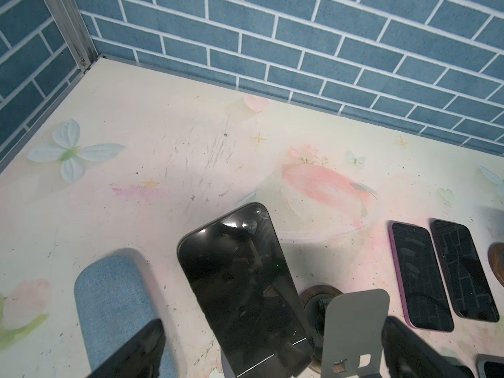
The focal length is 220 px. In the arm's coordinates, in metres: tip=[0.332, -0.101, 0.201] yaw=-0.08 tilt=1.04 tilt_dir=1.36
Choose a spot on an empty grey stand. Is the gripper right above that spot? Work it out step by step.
Empty grey stand: pixel (353, 325)
Spot straight below the gripper: (243, 336)
Error right in the image ≈ 0.108 m
Error up in the image ≈ 0.010 m
Image right, in the arm's axes = (cos(yaw), sin(yaw)) = (cos(-0.08), sin(-0.08)) = (0.997, -0.080)
Image up, in the arm's axes = (-sin(yaw), cos(yaw)) = (0.080, 0.997)
Move = error right × image right + error up × image up = 0.108 × (0.997, -0.080) + 0.010 × (0.080, 0.997) = (0.108, 0.001) m
Goal = tip + move = (0.332, -0.101) + (0.108, 0.001) = (0.440, -0.100) m
Distance to move = √(0.108² + 0.001²) = 0.108 m
Lined up (within 0.02 m)? 0.108 ≥ 0.02, so no
